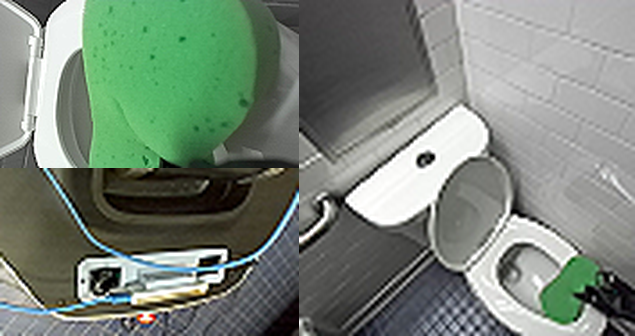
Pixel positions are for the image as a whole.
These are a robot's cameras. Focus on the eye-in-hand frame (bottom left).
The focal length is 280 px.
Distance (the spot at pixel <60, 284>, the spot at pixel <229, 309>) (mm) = 892
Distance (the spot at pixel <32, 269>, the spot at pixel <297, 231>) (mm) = 1031
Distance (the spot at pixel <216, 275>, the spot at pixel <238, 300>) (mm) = 723
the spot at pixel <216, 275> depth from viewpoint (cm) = 41.3
